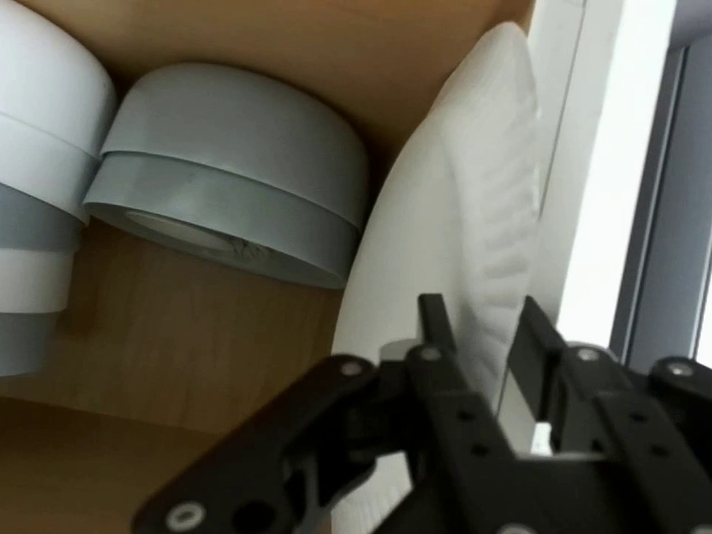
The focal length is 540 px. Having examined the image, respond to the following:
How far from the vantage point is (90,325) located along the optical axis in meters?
0.471

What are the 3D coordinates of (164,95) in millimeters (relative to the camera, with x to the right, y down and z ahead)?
(-112, -101, 323)

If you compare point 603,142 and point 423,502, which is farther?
point 603,142

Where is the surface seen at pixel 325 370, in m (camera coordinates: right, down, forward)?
(-0.006, 0.022, 0.118)

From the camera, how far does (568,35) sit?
0.616ft

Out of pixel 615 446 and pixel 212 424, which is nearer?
pixel 615 446

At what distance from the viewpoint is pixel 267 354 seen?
19.50 inches

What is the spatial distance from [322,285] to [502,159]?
27.6cm

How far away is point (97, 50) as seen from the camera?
348 mm

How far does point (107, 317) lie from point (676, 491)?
475 millimetres

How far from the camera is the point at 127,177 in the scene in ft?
1.029

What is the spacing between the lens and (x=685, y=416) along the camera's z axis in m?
0.111

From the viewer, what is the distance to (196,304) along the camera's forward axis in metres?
0.487

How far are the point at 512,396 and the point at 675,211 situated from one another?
0.343 feet

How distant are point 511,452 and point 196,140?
0.268 m

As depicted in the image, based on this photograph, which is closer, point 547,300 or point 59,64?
point 547,300

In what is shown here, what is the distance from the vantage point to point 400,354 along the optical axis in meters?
0.135
